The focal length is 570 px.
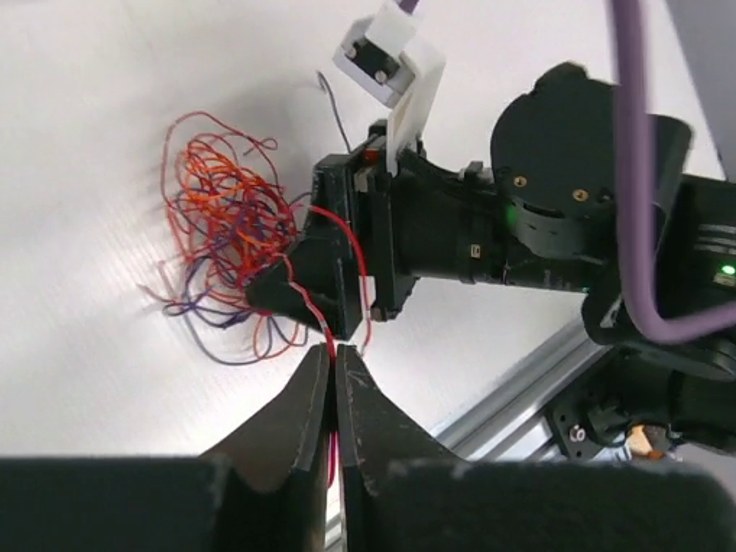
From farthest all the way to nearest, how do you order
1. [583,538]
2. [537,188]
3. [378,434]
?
1. [537,188]
2. [378,434]
3. [583,538]

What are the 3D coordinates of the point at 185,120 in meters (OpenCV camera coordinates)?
(-0.127, -0.106, 0.383)

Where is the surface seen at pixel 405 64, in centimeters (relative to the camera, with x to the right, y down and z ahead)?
(1.6, -10.1, 27.5)

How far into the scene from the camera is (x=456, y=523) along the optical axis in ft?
0.10

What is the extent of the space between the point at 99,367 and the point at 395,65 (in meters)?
0.26

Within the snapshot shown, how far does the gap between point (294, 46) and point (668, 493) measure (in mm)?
436

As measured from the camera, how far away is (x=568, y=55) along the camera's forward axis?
548mm

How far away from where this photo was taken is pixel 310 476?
6.5cm

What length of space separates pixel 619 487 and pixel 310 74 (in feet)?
1.41

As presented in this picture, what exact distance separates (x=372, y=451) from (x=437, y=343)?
397mm

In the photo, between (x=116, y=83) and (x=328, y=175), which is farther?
(x=116, y=83)

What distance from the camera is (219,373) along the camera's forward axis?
0.39 metres

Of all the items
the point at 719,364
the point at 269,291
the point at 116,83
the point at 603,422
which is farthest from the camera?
the point at 603,422

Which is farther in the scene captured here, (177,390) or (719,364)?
(177,390)

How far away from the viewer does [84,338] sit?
34.9 cm

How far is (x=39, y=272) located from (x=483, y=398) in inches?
13.99

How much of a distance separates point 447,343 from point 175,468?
0.45m

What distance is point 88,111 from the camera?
1.167 ft

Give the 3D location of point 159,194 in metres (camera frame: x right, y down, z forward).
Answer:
(-0.142, -0.055, 0.373)

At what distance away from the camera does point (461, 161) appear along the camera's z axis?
19.11 inches

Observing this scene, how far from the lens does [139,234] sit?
1.202ft

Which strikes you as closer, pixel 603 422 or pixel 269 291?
pixel 269 291

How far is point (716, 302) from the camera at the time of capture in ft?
0.77
